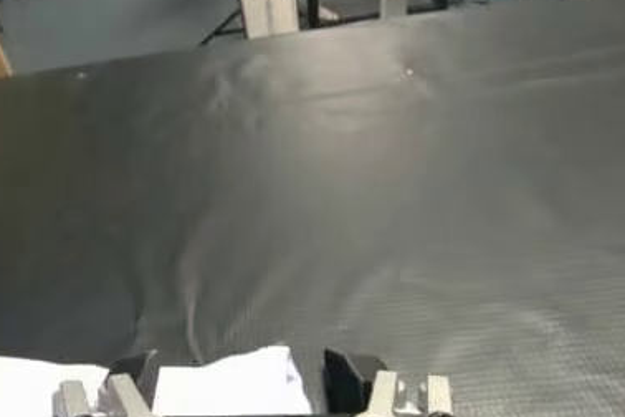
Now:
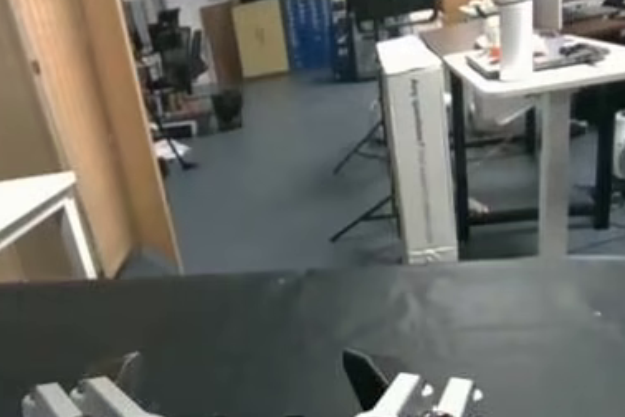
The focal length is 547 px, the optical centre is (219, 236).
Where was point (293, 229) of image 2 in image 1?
[144, 52]
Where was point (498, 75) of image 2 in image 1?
out of view
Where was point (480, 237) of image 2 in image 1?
hidden
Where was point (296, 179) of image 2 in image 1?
out of view
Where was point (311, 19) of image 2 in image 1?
out of view
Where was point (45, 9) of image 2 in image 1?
out of view
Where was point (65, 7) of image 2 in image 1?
out of view
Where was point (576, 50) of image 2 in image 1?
out of view
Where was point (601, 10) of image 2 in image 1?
out of view
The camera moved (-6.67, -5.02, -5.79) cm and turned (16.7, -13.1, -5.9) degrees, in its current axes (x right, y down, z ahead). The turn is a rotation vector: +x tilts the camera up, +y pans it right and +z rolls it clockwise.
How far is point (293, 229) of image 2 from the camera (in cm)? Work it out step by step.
Same point in image 1: (144, 52)
Lens distortion: small
With the camera's turn undone = (144, 52) rotated by (-16.7, 13.1, 5.9) degrees = (281, 219)
Shift in x = 281 - 293 = -12 px
Pixels from centre = 281 - 219 = 62 px
Depth = (focal length * move right - pixels from centre * move ahead) / shift = (547 * (-6.67) - 62 * (-5.79)) / (-12) = (-3648.49 - (-358.98)) / (-12) = -3289.51 / (-12) = 274.1 cm
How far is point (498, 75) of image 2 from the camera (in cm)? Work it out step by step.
Same point in image 1: out of view, so can't triangulate
Estimated depth ≈ 125.0 cm
